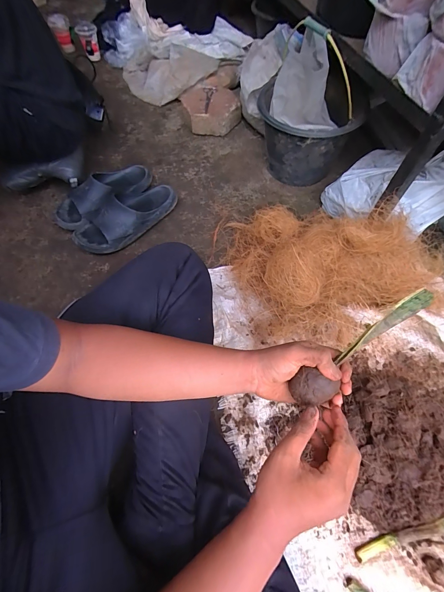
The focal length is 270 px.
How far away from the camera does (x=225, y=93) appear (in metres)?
0.966

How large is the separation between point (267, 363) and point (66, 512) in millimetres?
313

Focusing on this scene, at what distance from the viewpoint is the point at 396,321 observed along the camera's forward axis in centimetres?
34.9

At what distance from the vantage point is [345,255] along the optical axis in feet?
1.960

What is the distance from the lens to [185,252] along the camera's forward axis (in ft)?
1.549

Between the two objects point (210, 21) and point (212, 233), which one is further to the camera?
point (210, 21)

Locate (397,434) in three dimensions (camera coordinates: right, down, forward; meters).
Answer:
(0.304, 0.240, 0.473)

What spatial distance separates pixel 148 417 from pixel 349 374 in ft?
0.966

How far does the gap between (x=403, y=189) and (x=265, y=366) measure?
1.576 ft

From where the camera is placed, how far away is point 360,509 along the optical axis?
466 millimetres

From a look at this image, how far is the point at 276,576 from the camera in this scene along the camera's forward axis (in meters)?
0.349

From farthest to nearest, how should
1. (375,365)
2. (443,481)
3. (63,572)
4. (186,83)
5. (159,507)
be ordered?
(186,83), (375,365), (443,481), (159,507), (63,572)

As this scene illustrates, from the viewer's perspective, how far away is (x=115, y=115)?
1093mm

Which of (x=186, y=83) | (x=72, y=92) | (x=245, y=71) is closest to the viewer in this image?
(x=72, y=92)

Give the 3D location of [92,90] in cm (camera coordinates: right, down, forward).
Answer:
(-40.2, -64.1, 84.8)

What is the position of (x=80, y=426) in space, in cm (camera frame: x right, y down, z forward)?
(-20.4, 18.7, 39.3)

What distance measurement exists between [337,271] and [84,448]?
56.4cm

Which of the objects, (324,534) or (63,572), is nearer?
(63,572)

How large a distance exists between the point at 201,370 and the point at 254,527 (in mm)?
175

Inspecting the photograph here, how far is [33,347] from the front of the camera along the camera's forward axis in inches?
11.76

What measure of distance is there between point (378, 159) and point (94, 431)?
871mm

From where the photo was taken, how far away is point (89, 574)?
1.068 ft

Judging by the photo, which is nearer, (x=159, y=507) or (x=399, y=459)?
(x=159, y=507)
